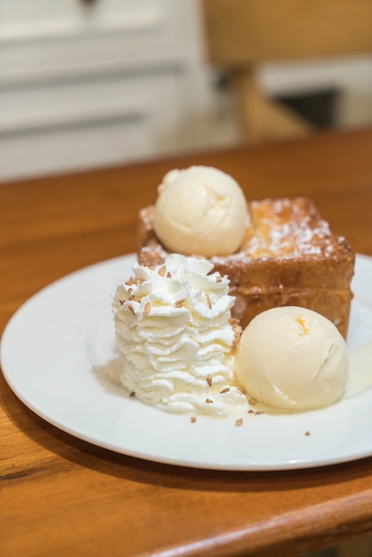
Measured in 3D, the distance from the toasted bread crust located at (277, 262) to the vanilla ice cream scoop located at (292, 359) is 9.5cm.
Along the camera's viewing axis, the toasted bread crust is 58.9cm out.
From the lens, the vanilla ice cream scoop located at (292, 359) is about 50.6cm away.
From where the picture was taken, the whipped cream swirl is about 51.3cm away.
